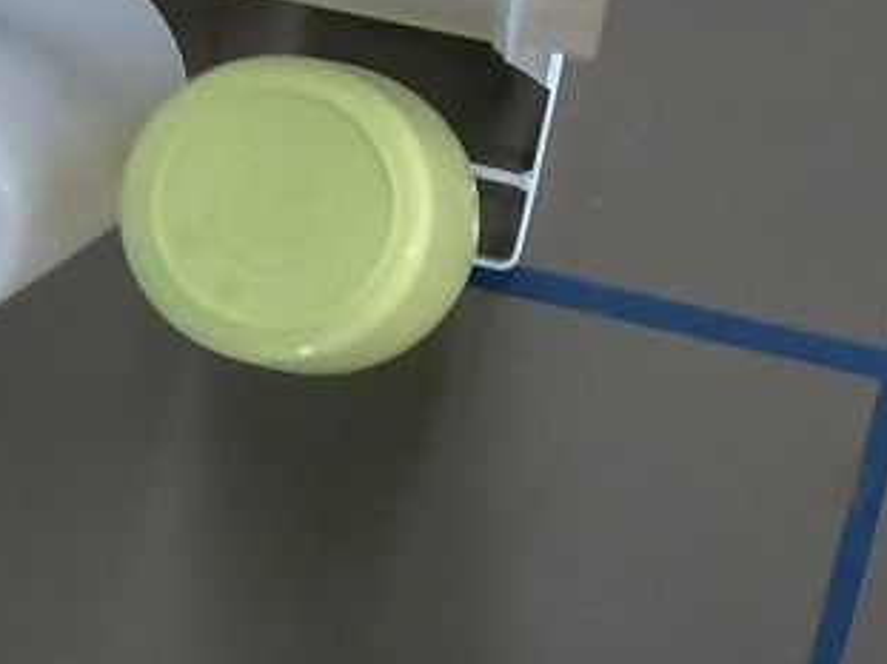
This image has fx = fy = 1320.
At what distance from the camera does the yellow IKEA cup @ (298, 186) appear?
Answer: Roughly 9.1 in.
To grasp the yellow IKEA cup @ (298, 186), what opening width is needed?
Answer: Roughly 2.5 in.
